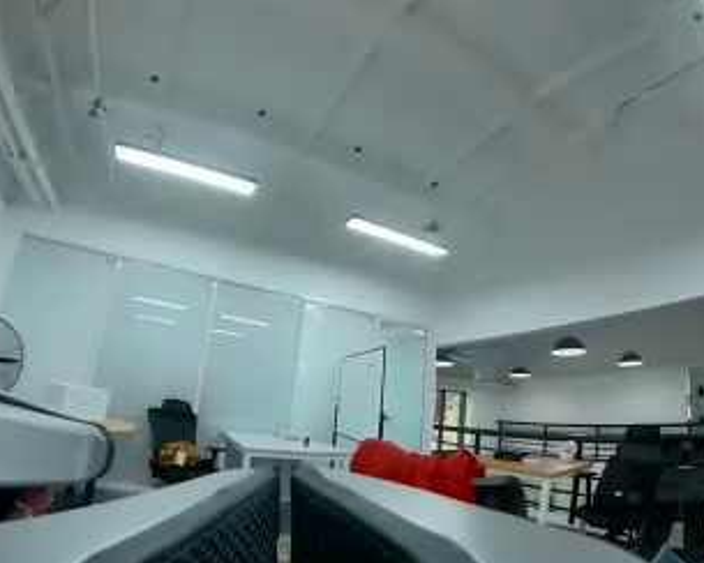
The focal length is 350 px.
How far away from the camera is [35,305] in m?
2.675

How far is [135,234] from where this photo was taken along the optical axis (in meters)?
3.438

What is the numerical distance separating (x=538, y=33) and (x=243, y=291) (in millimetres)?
3852

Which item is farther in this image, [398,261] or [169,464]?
[398,261]

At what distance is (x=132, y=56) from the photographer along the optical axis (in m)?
2.442

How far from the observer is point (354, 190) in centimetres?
409.5

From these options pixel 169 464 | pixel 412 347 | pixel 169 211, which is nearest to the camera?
pixel 169 464

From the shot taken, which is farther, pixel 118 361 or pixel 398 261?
pixel 398 261

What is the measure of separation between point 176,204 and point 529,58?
3915mm

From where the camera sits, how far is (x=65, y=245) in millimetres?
2984

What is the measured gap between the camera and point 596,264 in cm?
356.6

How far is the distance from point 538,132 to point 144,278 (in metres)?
4.452

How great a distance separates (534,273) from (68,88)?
5.544 m

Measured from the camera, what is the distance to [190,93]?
292.8 cm

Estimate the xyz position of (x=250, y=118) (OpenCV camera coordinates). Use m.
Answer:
(-0.992, -1.693, 3.294)

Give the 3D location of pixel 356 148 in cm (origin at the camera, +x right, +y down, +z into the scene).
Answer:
(7.9, -145.3, 373.4)

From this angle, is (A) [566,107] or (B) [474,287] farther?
(B) [474,287]

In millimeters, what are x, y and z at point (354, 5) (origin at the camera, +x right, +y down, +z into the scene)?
(99, -2061, 2261)

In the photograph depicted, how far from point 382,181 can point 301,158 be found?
98.4 centimetres

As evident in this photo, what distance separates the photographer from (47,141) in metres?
2.848

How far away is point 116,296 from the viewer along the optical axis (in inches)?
125.35

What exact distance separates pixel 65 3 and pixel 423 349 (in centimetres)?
582.3

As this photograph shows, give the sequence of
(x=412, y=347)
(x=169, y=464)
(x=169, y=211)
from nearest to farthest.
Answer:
(x=169, y=464) < (x=169, y=211) < (x=412, y=347)
